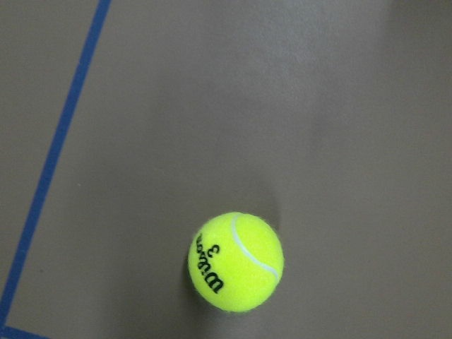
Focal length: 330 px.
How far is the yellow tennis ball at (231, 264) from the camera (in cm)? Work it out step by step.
Physical size ≈ 6.2 cm
Edges: (201, 295), (270, 227)
Apparent size = sqrt((270 - 201)^2 + (295 - 227)^2) = 97 px
Depth = focal length * physical size / apparent size = 330 * 6.2 / 97 = 21.1 cm
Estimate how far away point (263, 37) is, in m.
0.253
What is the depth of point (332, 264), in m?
0.255
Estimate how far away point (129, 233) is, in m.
0.252
